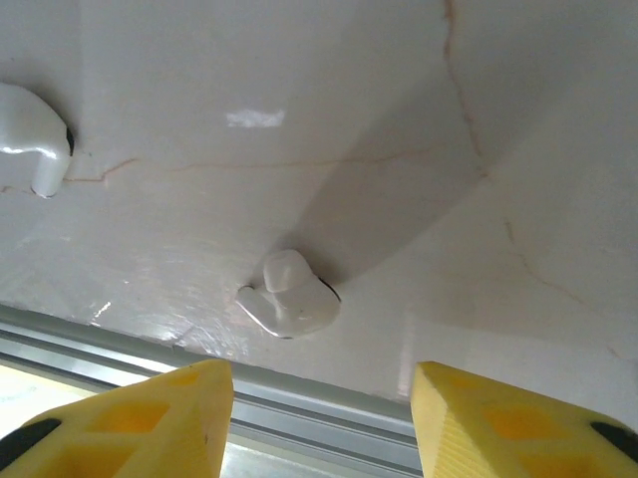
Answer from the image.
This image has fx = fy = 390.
Q1. Guess how far the spot at (114, 343) is from the lens. In cm, please. Just the number.
A1. 17.2

Q2. Guess how far the white stemmed earbud at (290, 297) is from the lens. In cm, please. Just the number.
A2. 9.9

Q3. Guess how far the aluminium rail at (299, 392) is from the lens. In cm, please. Just the number.
A3. 14.8

Q4. Guess how far the spot at (508, 301) is from the lens. In cm, please. Just the number.
A4. 9.0

Q5. Guess how far the spot at (59, 158) is from the lens. In cm, please. Just the number.
A5. 9.7

Q6. Guess how far the spot at (159, 377) is from the lens. In cm, please. Just the number.
A6. 8.0

Q7. Please determine how far apart the white stemmed earbud at (290, 297) and the spot at (59, 158) are. In cm, please. Just the number.
A7. 6.7

Q8. How far from the camera would you say the spot at (583, 173) is? In cm, please. Just the number.
A8. 6.6

